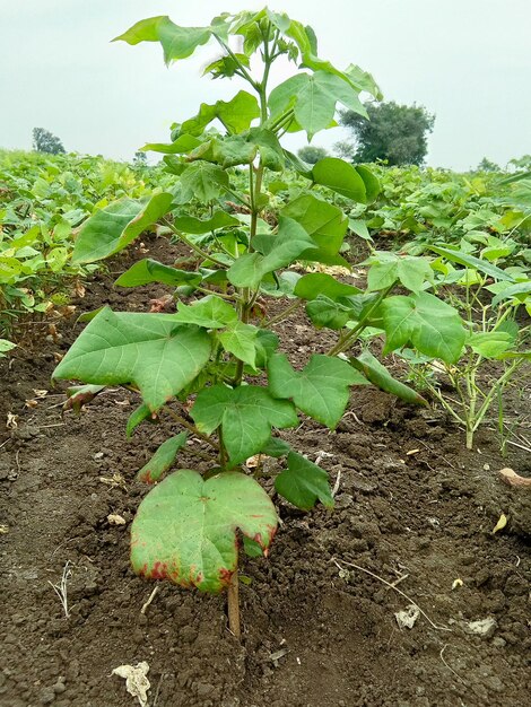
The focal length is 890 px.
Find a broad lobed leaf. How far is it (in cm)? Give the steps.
Position in the image: (199, 527)
Endpoints: (131, 557), (269, 498)
Apparent size = sqrt((269 - 131)**2 + (557 - 498)**2) = 150 px
Actual size ~ 11.5 cm
Depth = focal length * actual size / apparent size = 890 * 11.5 / 150 = 68.2 cm
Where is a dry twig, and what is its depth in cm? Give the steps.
Position in the image: (392, 587)
Endpoints: (332, 557), (451, 630)
Apparent size = sqrt((451 - 332)**2 + (630 - 557)**2) = 140 px
Actual size ~ 13.2 cm
Depth = focal length * actual size / apparent size = 890 * 13.2 / 140 = 83.9 cm
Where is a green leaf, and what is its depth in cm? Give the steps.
Position in the image: (138, 354)
Endpoints: (67, 354), (209, 356)
Apparent size = sqrt((209 - 67)**2 + (356 - 354)**2) = 142 px
Actual size ~ 10.9 cm
Depth = focal length * actual size / apparent size = 890 * 10.9 / 142 = 68.3 cm
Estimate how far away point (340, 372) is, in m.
0.735
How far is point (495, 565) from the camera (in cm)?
90.7
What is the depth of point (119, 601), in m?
0.830
